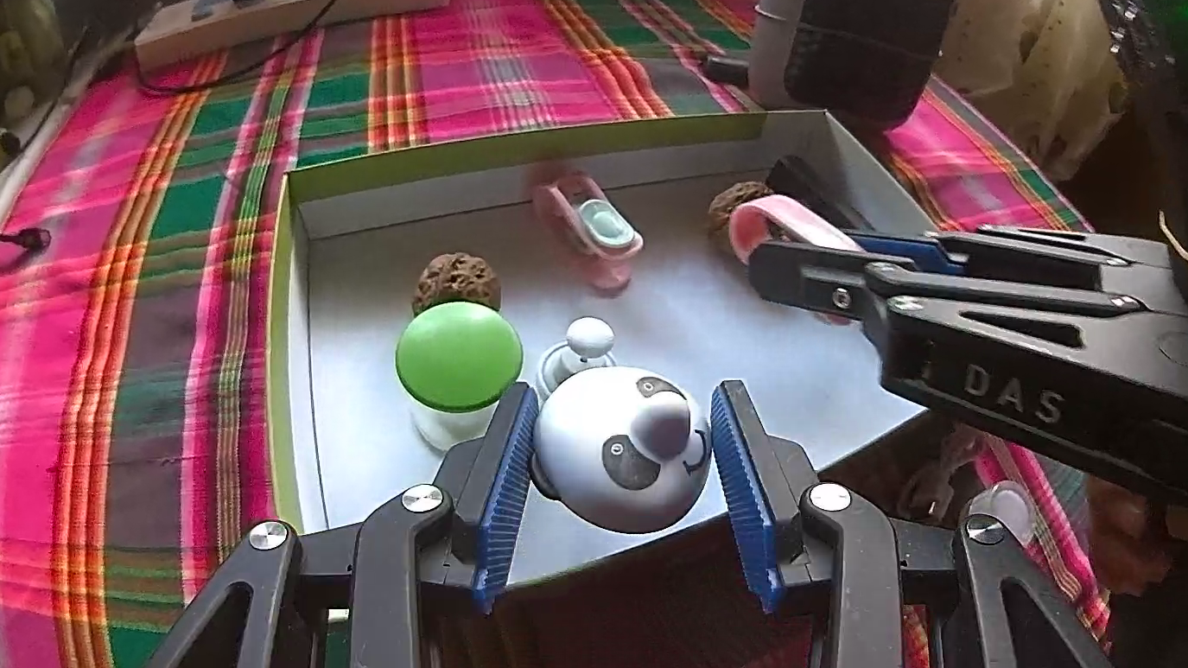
Query: How wide do my fingers need to spread to hold the white round toy at (621, 442), in meters? Answer in JSON.
Result: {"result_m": 0.038}
Query: Compare the depth of the white round toy at (621, 442) and the box at (362, 224); which is closer to the camera? Answer in JSON.
Result: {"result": "white round toy"}
